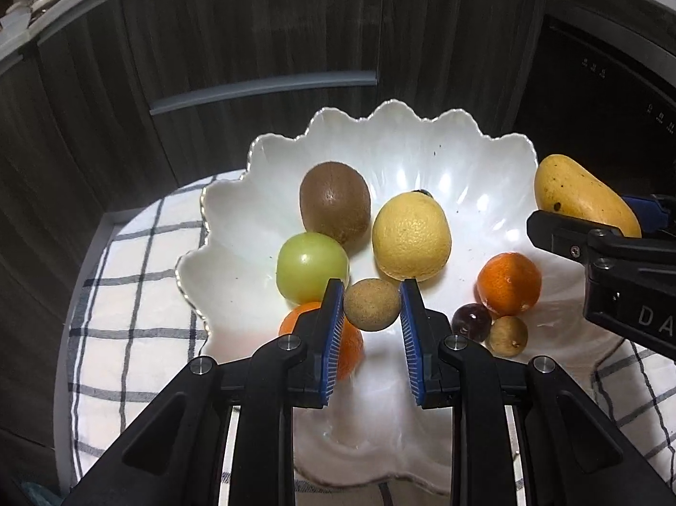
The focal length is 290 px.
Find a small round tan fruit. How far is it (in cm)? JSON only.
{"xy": [371, 301], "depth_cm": 10.6}
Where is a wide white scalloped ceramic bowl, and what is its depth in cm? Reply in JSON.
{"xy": [371, 435], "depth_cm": 13.6}
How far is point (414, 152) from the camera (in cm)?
27.0
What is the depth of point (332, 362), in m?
0.078
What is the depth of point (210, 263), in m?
0.156
